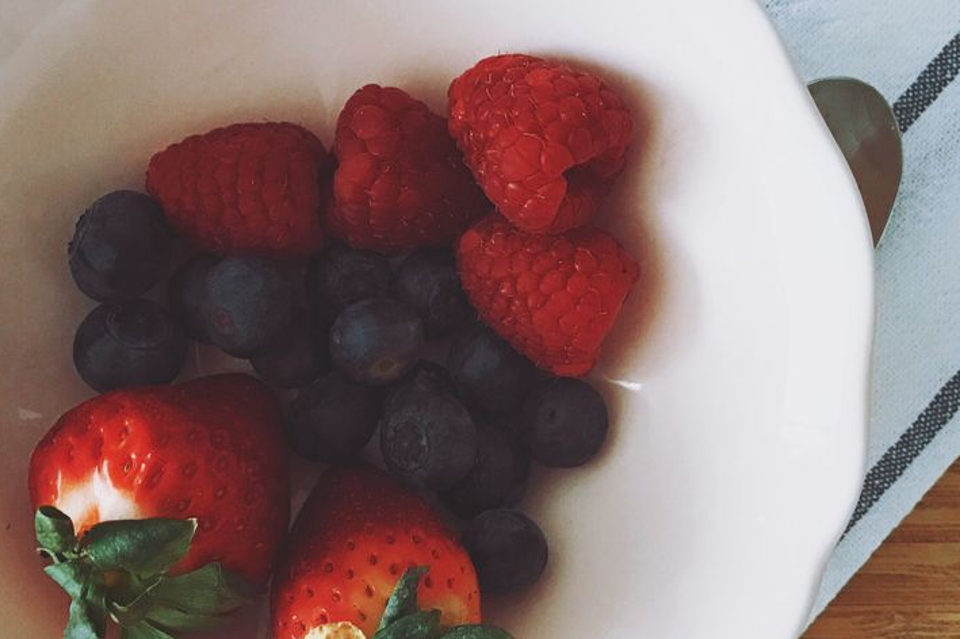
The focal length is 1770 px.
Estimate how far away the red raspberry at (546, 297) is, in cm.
25.0
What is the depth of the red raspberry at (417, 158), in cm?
25.4
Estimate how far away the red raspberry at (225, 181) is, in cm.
25.5
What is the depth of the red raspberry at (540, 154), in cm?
24.4
